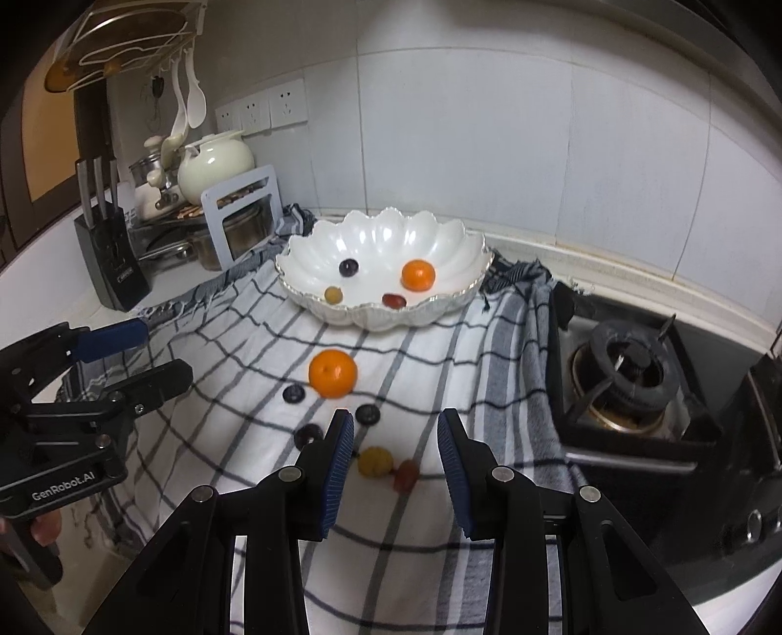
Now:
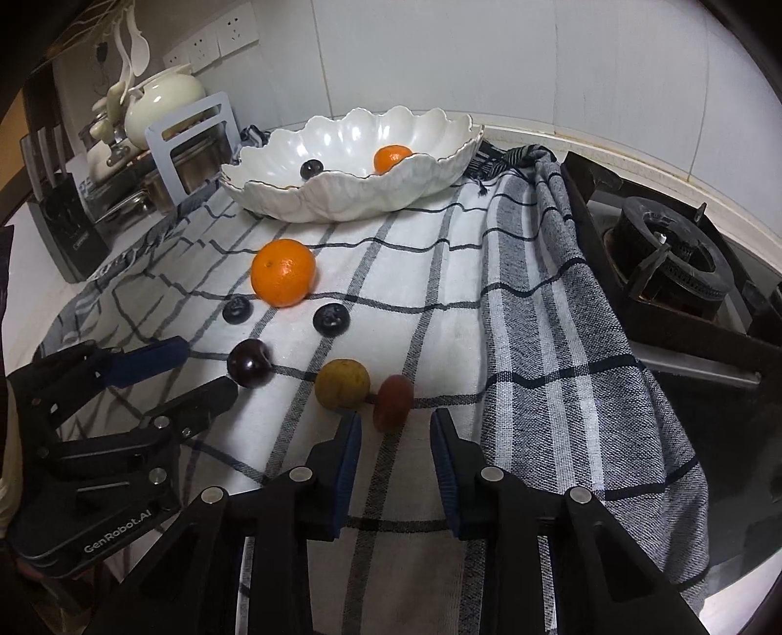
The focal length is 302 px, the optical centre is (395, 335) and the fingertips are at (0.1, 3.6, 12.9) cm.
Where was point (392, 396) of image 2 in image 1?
[406, 471]
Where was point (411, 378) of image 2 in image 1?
[419, 461]
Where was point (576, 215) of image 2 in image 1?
[551, 345]
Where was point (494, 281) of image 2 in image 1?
[481, 398]
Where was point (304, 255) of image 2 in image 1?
[351, 366]
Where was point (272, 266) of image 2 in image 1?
[328, 371]
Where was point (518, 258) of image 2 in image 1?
[502, 377]
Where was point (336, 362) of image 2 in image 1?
[373, 449]
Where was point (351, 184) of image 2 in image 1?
[388, 313]
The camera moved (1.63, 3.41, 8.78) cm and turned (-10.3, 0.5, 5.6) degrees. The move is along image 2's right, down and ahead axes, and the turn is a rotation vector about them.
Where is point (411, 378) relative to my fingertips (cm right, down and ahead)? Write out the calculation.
Same point in image 1: (419, 461)
Lens distortion: too large to triangulate
Depth by eye ≈ 15.5 cm
Right of the camera = (x - centre x) * depth / focal length = (411 - 395) * 15.5 / 302 = 0.8 cm
Down from the camera = (y - centre y) * depth / focal length = (378 - 335) * 15.5 / 302 = 2.2 cm
Offset = (right, down, depth) - fingertips = (0.8, 2.2, 15.5) - (0.1, 3.6, 12.9) = (0.7, -1.4, 2.6) cm
Is that point where the fingertips would close? no
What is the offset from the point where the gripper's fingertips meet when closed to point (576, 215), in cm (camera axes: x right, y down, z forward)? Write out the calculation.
Same point in image 1: (551, 345)
Lens distortion: too large to triangulate
Depth by eye ≈ 17.2 cm
Right of the camera ≈ 12.8 cm
Down from the camera ≈ -8.5 cm
Offset = (right, down, depth) - fingertips = (12.8, -8.5, 17.2) - (0.1, 3.6, 12.9) = (12.7, -12.1, 4.3) cm
Is that point where the fingertips would close? no
